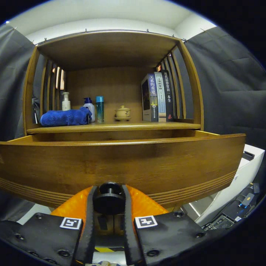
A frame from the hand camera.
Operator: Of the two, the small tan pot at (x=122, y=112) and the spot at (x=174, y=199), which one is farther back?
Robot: small tan pot at (x=122, y=112)
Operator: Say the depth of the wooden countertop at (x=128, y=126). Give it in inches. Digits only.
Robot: 12.2
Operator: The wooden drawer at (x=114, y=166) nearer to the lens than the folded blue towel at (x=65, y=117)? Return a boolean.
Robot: true
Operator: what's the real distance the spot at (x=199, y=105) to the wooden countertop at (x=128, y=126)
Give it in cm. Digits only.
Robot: 24.1
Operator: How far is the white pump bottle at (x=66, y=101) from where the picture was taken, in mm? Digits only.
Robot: 534
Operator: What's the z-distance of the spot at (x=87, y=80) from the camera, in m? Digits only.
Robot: 0.614
